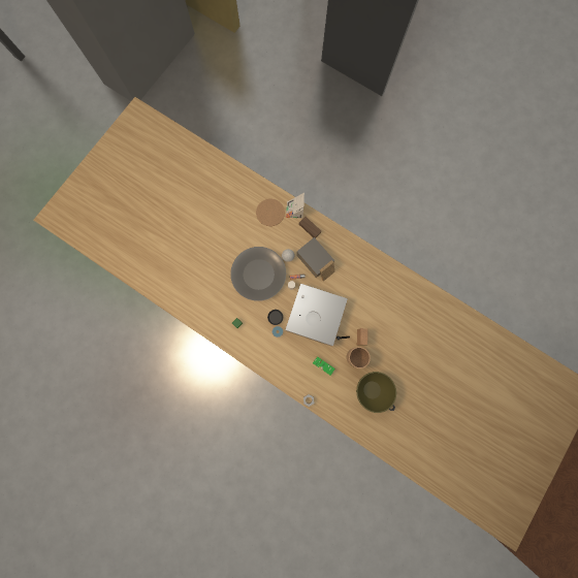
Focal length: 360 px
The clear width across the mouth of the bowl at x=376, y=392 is 4 inches.
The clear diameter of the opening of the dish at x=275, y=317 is 2 inches.
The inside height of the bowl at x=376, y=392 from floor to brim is 2 inches.
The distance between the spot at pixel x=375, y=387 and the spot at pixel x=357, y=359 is 4 inches.
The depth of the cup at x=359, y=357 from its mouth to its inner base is 3 inches.
